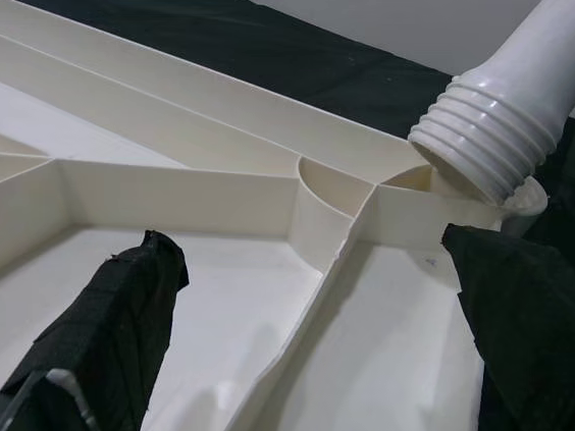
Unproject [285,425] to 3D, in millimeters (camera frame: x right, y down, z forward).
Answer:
(0, 64, 127)

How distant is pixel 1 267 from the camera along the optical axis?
16.7 centimetres

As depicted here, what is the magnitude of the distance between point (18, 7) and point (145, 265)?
34.9 centimetres

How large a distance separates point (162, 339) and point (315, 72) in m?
0.398

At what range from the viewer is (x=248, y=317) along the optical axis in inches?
6.59

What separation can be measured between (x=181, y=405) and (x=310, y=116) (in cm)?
17.3

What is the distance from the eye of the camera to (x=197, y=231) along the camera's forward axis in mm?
206

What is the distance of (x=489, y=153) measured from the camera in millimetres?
169

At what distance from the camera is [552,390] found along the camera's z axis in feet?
0.221

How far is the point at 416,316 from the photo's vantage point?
170 mm

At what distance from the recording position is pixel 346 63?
480 mm

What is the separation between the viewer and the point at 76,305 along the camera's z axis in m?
0.067

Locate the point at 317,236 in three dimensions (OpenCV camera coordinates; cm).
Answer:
(1.4, 1.0, 19.5)

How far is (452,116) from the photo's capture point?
0.575 feet

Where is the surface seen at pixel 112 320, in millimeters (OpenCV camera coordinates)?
(-28, 17, 66)

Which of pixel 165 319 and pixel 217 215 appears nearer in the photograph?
pixel 165 319

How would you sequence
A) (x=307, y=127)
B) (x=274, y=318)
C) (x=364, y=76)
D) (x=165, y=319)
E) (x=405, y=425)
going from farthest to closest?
(x=364, y=76), (x=307, y=127), (x=274, y=318), (x=405, y=425), (x=165, y=319)

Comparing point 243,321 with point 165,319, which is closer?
point 165,319

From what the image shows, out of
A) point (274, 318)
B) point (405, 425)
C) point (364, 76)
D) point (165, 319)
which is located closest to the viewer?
point (165, 319)

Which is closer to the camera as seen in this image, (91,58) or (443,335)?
(443,335)

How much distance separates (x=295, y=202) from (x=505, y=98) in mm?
102

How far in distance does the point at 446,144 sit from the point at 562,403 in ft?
0.420

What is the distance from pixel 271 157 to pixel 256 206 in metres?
0.033
